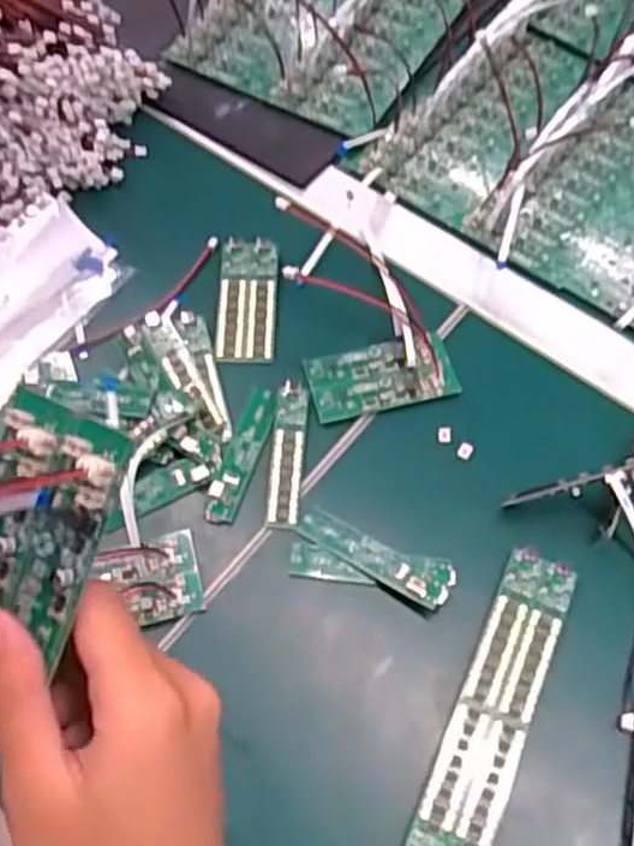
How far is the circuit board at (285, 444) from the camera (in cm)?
46.8
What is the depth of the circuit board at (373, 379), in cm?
49.5
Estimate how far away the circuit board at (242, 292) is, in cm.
51.8
